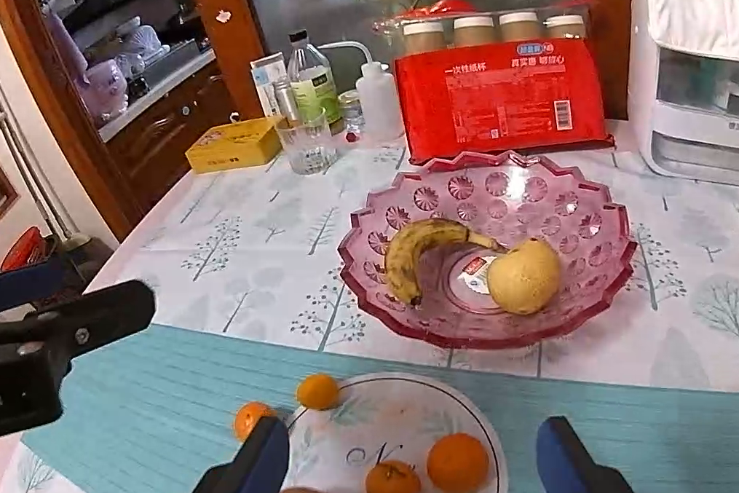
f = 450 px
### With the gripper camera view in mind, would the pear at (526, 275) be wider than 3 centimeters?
yes

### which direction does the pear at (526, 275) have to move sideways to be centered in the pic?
left

